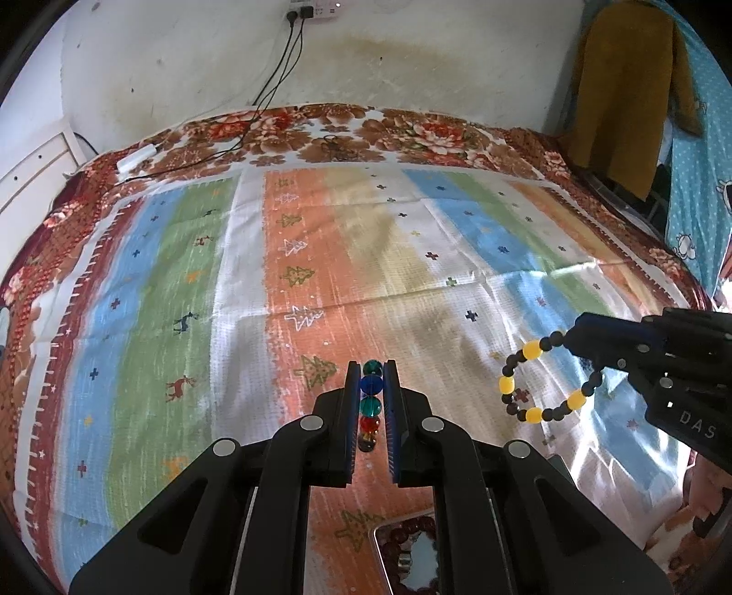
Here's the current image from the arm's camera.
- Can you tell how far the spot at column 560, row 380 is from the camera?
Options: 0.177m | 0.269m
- 0.269m
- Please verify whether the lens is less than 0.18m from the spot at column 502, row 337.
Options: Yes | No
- No
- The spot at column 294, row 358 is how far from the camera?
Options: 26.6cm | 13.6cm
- 26.6cm
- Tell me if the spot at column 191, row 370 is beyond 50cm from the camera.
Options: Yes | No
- No
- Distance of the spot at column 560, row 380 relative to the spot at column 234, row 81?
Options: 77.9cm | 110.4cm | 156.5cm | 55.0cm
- 110.4cm
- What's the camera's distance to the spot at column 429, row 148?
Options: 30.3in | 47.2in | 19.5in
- 30.3in
